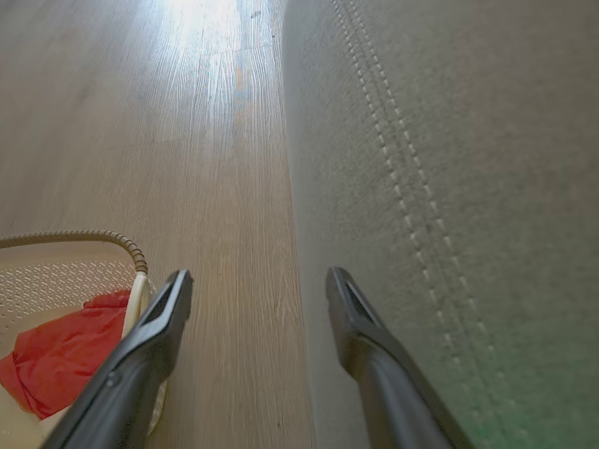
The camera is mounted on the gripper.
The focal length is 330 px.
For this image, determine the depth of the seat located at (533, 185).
0.110 m
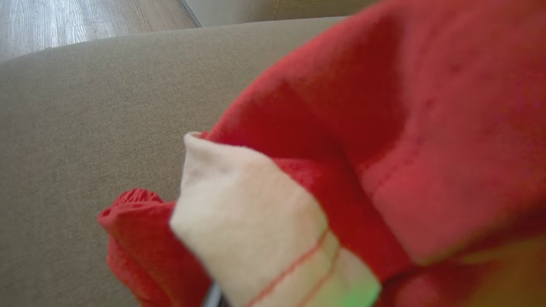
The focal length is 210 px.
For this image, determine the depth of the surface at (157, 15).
0.898 m
